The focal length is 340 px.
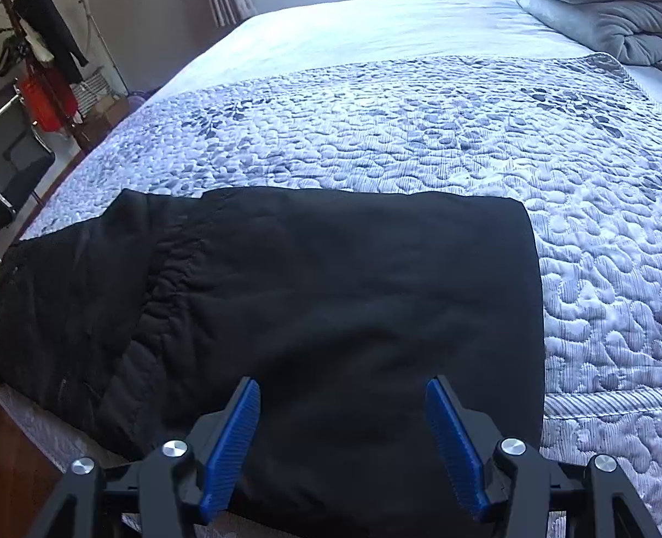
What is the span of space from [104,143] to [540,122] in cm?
92.0

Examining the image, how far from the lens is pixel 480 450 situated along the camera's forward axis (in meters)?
0.07

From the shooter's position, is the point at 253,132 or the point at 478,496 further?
the point at 253,132

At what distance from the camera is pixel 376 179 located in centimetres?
31.6

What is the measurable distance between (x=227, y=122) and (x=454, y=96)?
0.36 m

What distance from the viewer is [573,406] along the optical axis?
157mm

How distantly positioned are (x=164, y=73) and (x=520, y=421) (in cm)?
280.5

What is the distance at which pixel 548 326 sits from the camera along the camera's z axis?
0.620 feet

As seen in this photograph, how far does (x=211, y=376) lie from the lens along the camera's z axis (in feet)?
0.57

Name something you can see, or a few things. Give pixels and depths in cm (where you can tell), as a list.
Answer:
- bedspread (617,229): 21.0 cm
- pants (332,316)

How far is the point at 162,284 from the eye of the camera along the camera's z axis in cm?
22.5

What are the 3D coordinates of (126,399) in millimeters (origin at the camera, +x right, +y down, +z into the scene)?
(-137, 83, 180)

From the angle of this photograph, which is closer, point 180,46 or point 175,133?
point 175,133

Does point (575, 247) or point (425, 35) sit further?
point (425, 35)

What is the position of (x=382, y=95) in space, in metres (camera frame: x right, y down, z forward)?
(0.075, -0.262, 0.454)

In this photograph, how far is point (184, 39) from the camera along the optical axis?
1785mm

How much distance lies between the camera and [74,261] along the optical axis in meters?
0.28

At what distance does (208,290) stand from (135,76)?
277.8 centimetres
